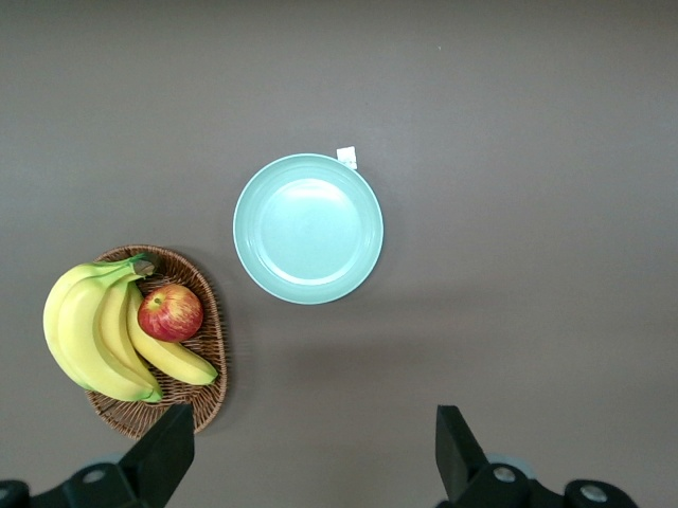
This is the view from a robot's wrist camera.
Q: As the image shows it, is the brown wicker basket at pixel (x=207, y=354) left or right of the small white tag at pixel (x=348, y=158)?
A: left
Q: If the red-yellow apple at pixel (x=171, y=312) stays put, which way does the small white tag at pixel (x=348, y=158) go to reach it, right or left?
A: left
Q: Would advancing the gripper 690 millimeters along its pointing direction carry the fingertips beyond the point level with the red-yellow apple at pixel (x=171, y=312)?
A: yes
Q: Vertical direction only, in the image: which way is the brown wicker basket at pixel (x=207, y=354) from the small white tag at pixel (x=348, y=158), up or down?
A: down
